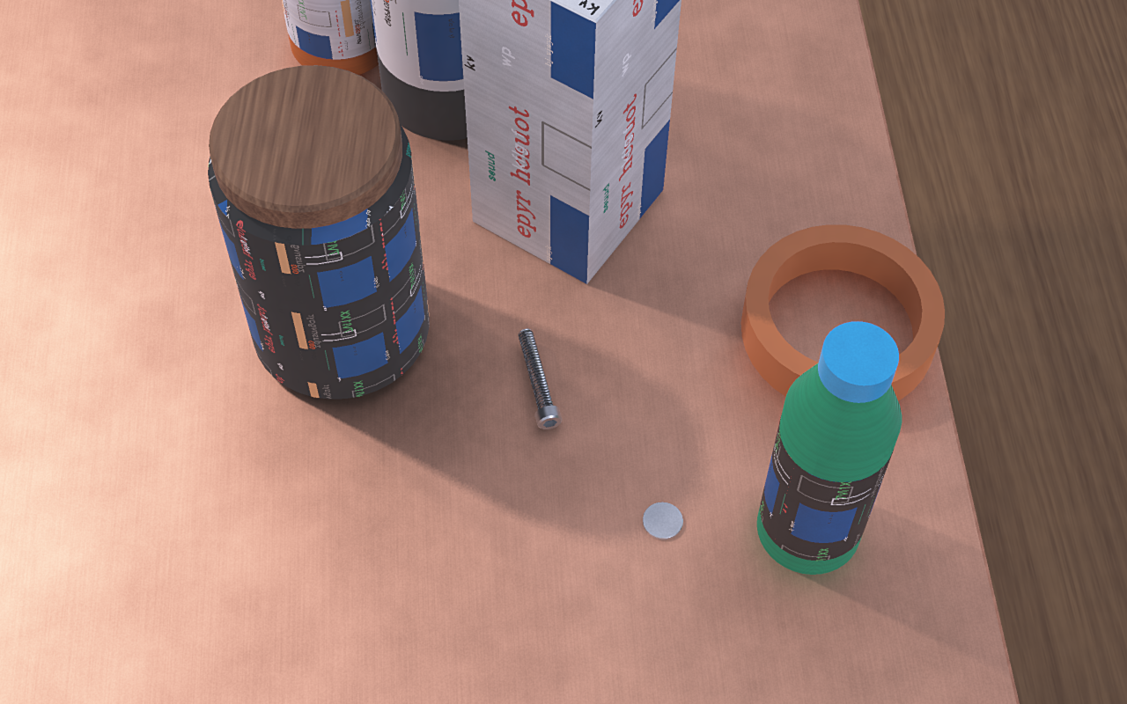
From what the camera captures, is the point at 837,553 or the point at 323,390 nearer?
the point at 837,553

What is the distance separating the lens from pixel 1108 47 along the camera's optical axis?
2183 millimetres

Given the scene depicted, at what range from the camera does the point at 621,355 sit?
82.5 centimetres

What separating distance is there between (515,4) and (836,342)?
20.4 cm

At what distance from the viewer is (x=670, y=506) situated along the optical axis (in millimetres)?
777

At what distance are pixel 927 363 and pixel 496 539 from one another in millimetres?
228

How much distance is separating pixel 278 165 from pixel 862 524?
0.30 metres

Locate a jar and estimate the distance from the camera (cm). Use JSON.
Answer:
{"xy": [321, 229], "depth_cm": 69.5}

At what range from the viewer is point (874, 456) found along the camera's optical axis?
0.67 meters

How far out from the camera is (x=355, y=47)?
905 millimetres

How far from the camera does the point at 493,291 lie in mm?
845

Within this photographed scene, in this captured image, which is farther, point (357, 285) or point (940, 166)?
point (940, 166)

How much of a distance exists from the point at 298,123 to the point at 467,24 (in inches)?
3.67

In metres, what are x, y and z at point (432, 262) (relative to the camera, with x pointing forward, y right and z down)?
(0.855, -0.068, -0.046)

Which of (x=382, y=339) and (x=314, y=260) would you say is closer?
(x=314, y=260)

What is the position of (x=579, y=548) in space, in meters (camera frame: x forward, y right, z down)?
(0.767, 0.008, 0.092)

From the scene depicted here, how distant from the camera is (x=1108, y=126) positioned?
2109 millimetres

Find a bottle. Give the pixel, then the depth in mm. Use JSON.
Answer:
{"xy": [831, 451], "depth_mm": 669}

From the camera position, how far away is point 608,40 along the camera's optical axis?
70.8 centimetres
